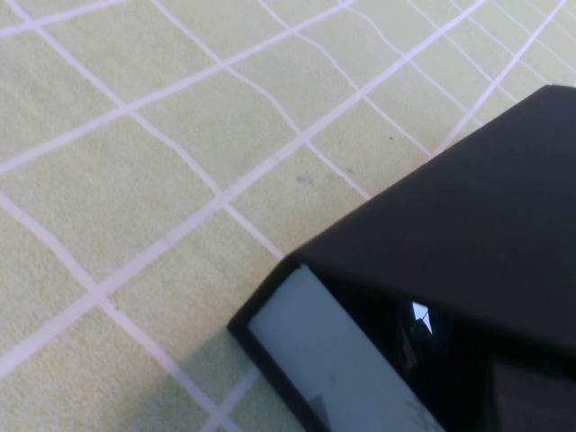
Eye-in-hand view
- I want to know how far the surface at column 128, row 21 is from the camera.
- By my estimate, the surface at column 128, row 21 is 18.6cm from the camera.
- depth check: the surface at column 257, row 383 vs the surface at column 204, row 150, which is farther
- Ranking the surface at column 257, row 383 and the surface at column 204, row 150 by depth, the farther comes out as the surface at column 204, row 150.
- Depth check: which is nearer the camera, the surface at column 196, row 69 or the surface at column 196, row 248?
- For the surface at column 196, row 69 versus the surface at column 196, row 248, closer to the camera is the surface at column 196, row 248.
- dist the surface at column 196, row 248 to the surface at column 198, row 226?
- Straight-line distance, the surface at column 196, row 248 to the surface at column 198, row 226: 0.7cm.
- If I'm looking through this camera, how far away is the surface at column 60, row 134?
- The camera is separated from the surface at column 60, row 134 by 14.7cm.
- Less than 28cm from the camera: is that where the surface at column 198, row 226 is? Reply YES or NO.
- YES
